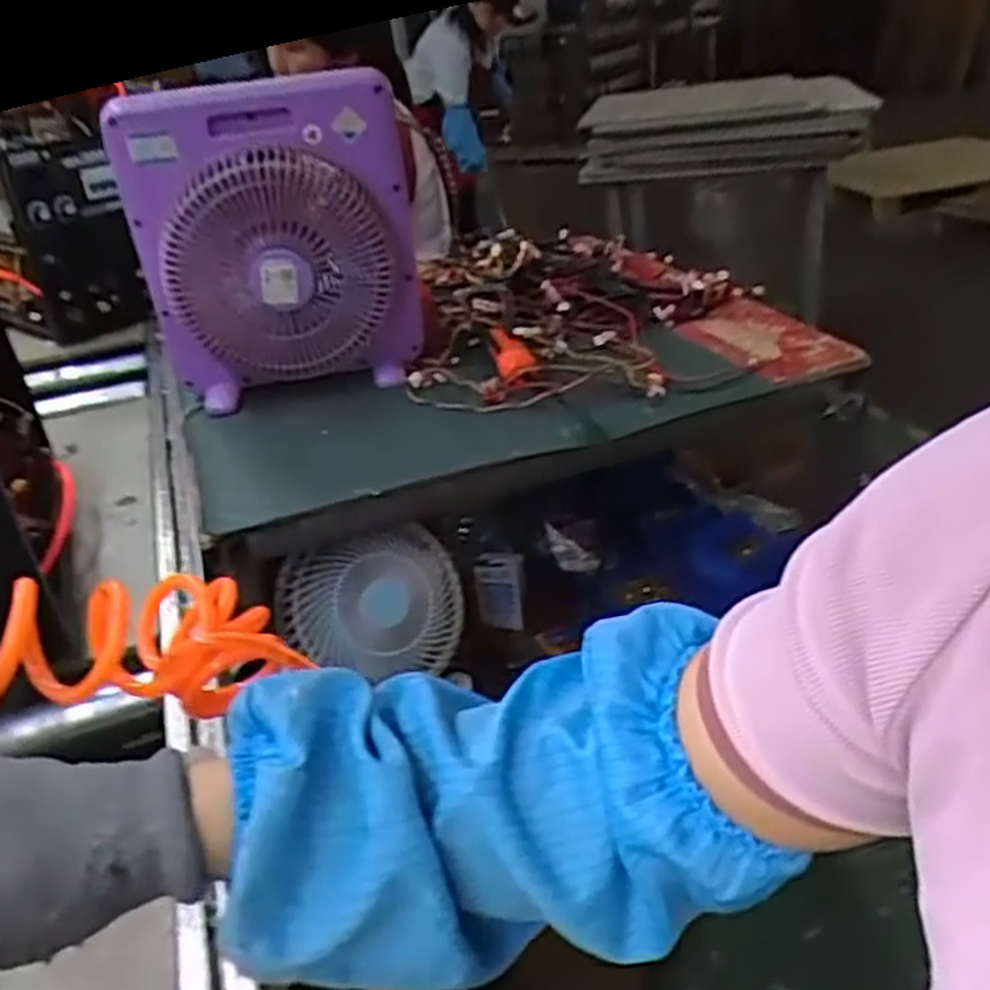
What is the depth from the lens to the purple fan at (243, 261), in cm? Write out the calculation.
Opposite edges: (177, 88), (232, 412)
Physical size parallel to the image plane: about 37.0 cm
Size in the image = sqrt((232 - 177)^2 + (412 - 88)^2) = 329 px
Focal length: about 900 px
Distance = focal length * physical size / size in the image = 900 * 37.0 / 329 = 101.2 cm
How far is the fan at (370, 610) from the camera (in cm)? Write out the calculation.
Opposite edges: (274, 601), (465, 601)
Physical size parallel to the image plane: about 20.9 cm
Size in the image = 465 - 274 = 191 px
Distance = focal length * physical size / size in the image = 900 * 20.9 / 191 = 98.5 cm
